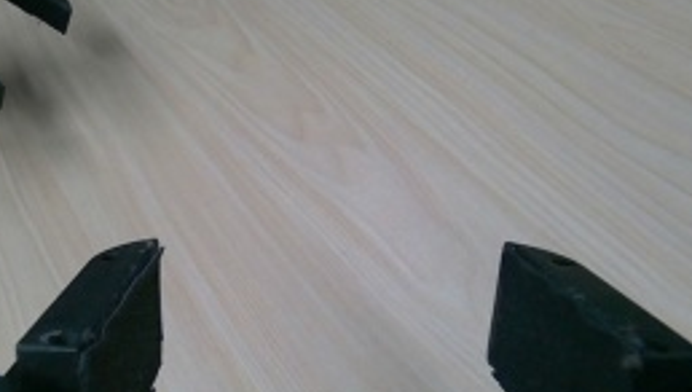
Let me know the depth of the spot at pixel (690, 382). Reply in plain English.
The camera is separated from the spot at pixel (690, 382) by 7.2 cm.
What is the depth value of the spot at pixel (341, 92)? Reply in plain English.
In this image, the depth of the spot at pixel (341, 92) is roughly 35.5 cm.
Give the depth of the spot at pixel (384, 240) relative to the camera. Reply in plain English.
Judging by eye, the spot at pixel (384, 240) is 28.9 cm from the camera.
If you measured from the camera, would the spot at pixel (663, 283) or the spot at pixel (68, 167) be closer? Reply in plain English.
Of the spot at pixel (68, 167) and the spot at pixel (663, 283), the one nearer the lens is the spot at pixel (663, 283).
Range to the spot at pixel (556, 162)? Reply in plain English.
Judging by eye, the spot at pixel (556, 162) is 30.9 cm from the camera.
